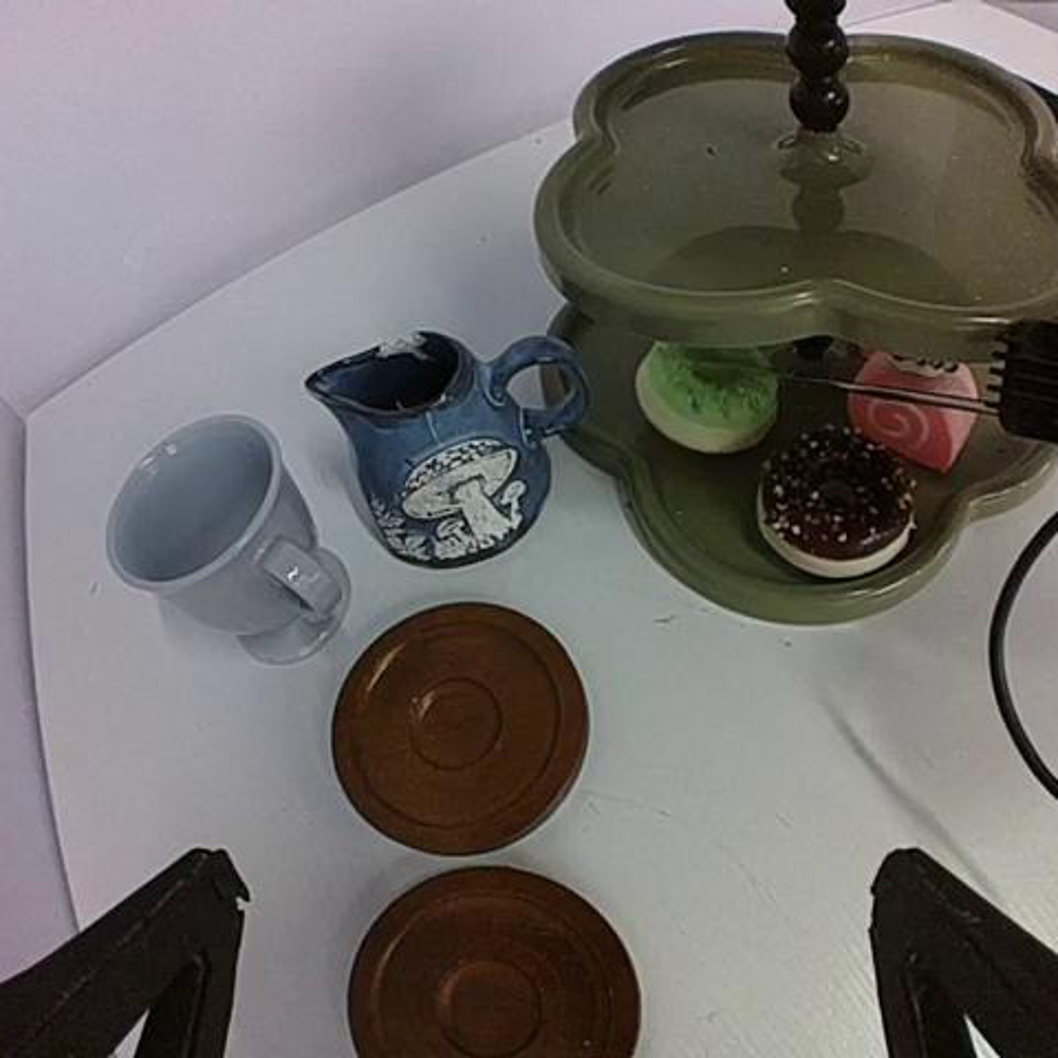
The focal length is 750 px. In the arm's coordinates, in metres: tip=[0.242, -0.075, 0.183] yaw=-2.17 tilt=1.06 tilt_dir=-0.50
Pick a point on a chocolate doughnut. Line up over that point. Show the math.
Chocolate doughnut: pixel (834, 494)
Where the gripper would land: (647, 946)
Gap right in the picture ≈ 0.088 m
Gap up in the picture ≈ 0.168 m
Picture right, in the arm's axes = (cos(yaw), sin(yaw)) = (cos(-2.17), sin(-2.17)) = (-0.564, -0.826)
Picture up, in the arm's axes = (-sin(yaw), cos(yaw)) = (0.826, -0.564)
Move = gap right * picture right + gap up * picture up = 0.088 * (-0.564, -0.826) + 0.168 * (0.826, -0.564) = (0.089, -0.167) m
New position = tip + move = (0.242, -0.075) + (0.089, -0.167) = (0.331, -0.242) m
Length of the move = sqrt(0.089^2 + (-0.167)^2) = 0.189 m
Lined up before moving (within 0.02 m)? 0.189 >= 0.02, so no
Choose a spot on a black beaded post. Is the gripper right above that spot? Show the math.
Black beaded post: pixel (818, 49)
Where the gripper would land: (647, 946)
Gap right in the picture ≈ 0.093 m
Gap up in the picture ≈ 0.257 m
Picture right, in the arm's axes = (cos(yaw), sin(yaw)) = (cos(-2.17), sin(-2.17)) = (-0.564, -0.826)
Picture up, in the arm's axes = (-sin(yaw), cos(yaw)) = (0.826, -0.564)
Move = gap right * picture right + gap up * picture up = 0.093 * (-0.564, -0.826) + 0.257 * (0.826, -0.564) = (0.160, -0.222) m
New position = tip + move = (0.242, -0.075) + (0.160, -0.222) = (0.402, -0.297) m
Length of the move = sqrt(0.160^2 + (-0.222)^2) = 0.274 m
Lined up (within 0.02 m)? 0.274 >= 0.02, so no
